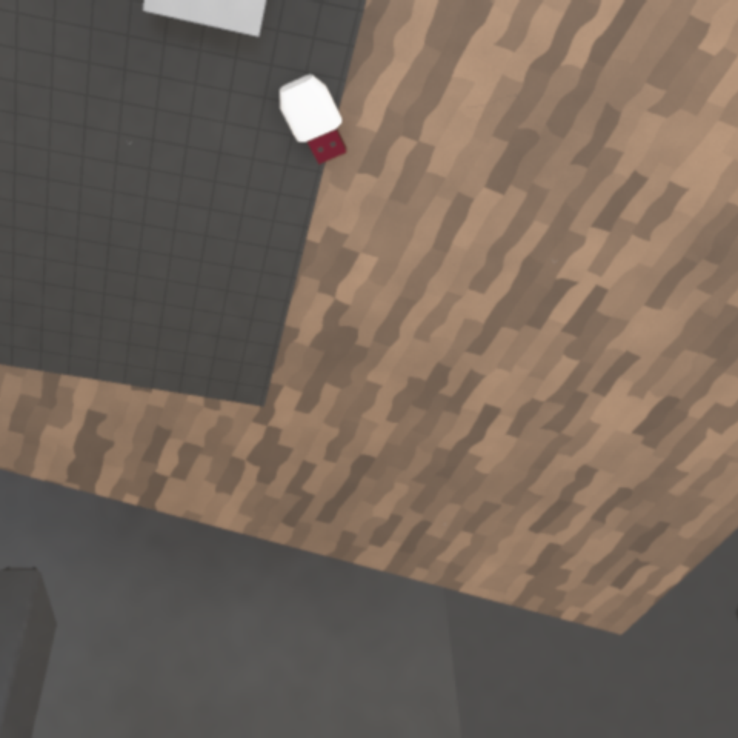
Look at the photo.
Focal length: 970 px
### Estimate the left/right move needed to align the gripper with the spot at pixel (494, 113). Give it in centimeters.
Close to 6.1 centimeters to the right.

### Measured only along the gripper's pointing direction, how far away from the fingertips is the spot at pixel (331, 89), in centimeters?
That'd be 26.2 centimeters.

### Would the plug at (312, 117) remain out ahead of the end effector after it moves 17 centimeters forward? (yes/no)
yes

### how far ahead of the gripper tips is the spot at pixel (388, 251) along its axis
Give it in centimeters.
Approximately 26.3 centimeters.

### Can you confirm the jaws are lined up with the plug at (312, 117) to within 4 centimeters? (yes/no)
no

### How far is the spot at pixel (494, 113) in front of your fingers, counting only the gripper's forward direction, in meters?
0.261 meters forward.

